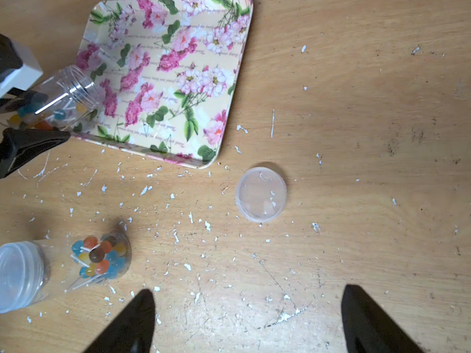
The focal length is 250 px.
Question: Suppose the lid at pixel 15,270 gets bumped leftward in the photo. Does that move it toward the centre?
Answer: no

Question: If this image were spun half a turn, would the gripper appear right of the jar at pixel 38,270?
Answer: no

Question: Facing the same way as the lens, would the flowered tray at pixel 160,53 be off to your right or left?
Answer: left

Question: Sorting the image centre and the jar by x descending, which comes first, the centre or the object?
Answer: the centre

